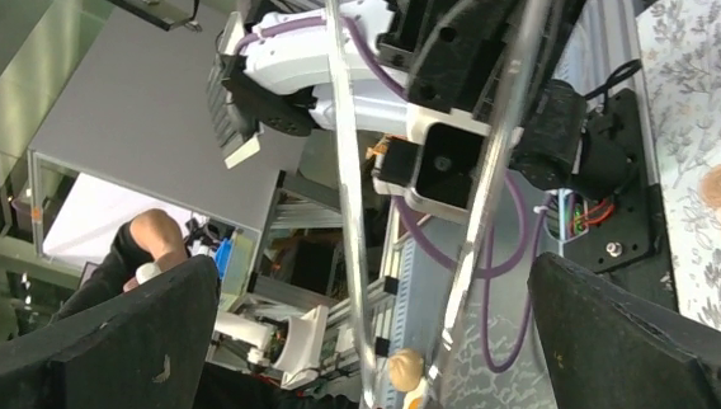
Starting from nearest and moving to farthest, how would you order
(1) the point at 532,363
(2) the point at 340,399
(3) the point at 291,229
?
(1) the point at 532,363
(2) the point at 340,399
(3) the point at 291,229

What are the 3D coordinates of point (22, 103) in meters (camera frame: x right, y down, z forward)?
(-2.348, -0.703, 3.837)

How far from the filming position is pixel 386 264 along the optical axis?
3.305ft

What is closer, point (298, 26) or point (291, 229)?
point (298, 26)

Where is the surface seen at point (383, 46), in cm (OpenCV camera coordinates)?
(1.1, -7.2, 24.8)

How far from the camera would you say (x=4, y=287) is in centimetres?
452.6

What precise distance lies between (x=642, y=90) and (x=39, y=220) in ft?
9.48

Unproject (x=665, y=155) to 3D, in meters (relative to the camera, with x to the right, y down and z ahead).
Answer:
(0.289, -0.046, 0.507)

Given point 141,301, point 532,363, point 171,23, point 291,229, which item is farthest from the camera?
point 291,229

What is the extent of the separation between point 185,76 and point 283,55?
2132 mm

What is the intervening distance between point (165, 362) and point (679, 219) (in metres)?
0.48

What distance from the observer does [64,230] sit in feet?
9.17

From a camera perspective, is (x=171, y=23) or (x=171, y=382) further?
(x=171, y=23)

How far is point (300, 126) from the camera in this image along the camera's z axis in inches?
22.65

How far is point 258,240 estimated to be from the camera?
7.816ft

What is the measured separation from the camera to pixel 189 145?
237.1 cm

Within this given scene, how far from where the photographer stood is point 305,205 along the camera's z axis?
101.74 inches

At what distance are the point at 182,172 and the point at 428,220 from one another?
1669 millimetres

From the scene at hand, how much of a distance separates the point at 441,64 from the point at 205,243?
2494mm

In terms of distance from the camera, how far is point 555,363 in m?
0.13

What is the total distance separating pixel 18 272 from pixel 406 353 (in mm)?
4738

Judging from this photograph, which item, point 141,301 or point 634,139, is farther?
point 634,139

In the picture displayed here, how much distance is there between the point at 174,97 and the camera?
7.854 ft
